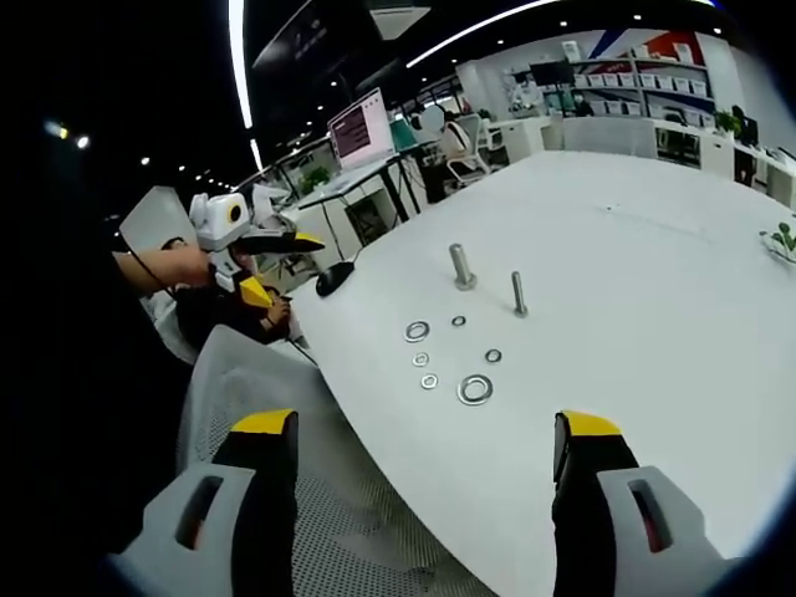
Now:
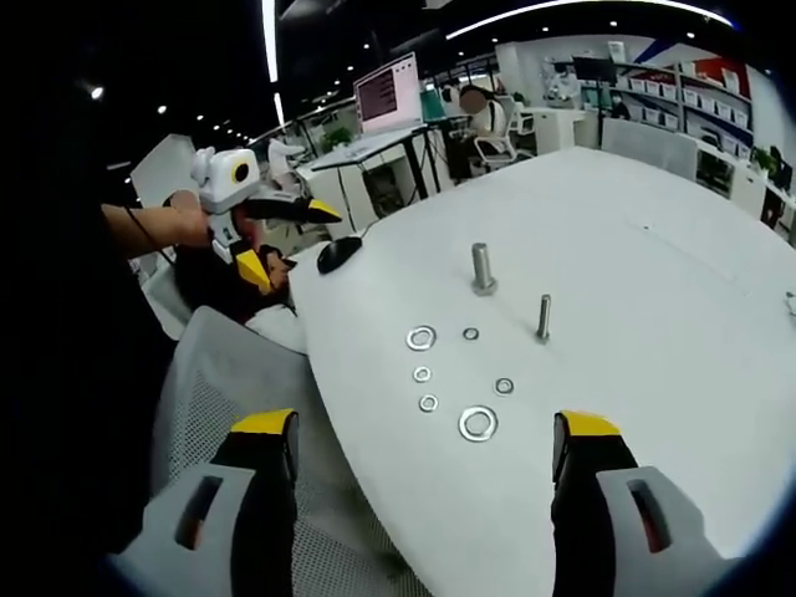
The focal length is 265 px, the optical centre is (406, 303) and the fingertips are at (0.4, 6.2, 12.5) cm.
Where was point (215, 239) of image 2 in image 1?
[218, 271]
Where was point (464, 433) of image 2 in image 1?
[463, 400]
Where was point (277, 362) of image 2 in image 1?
[291, 375]
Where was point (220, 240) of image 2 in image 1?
[223, 272]
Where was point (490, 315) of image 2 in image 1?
[474, 303]
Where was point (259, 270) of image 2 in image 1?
[262, 293]
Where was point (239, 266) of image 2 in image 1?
[242, 292]
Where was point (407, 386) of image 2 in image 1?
[408, 371]
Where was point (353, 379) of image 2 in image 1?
[361, 376]
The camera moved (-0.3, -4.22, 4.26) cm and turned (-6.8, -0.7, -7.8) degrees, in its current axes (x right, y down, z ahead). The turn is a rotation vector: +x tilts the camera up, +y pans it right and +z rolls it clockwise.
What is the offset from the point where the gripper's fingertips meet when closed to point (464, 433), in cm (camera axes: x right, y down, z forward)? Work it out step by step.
Match in image 1: (463, 400)
Lens distortion: too large to triangulate
Depth by eye ≈ 21.0 cm
Right of the camera ≈ 5.2 cm
Down from the camera ≈ 11.5 cm
Offset = (right, down, depth) − fingertips = (5.2, 11.5, 21.0) − (0.4, 6.2, 12.5) = (4.8, 5.3, 8.5) cm
Between the fingers? no
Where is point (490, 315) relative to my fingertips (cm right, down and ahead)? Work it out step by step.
Match in image 1: (474, 303)
Lens distortion: small
Corrected for the turn = (474, 303) rotated by (6.8, 0.7, 7.8) degrees = (479, 281)
Parallax in y = 281 − 315 = -34 px
Pixels from centre = 281 − 303 = -22 px
Depth = (focal length × move down − pixels from centre × move ahead) / parallax = (265 × (-4.22) − (-22) × 4.26) / (-34) = (-1118.3 − (-93.72)) / (-34) = -1024.58 / (-34) = 30.1 cm
Right of the camera ≈ 9.9 cm
Down from the camera ≈ 1.4 cm
Offset = (right, down, depth) − fingertips = (9.9, 1.4, 30.1) − (0.4, 6.2, 12.5) = (9.5, -4.8, 17.6) cm
Between the fingers? no
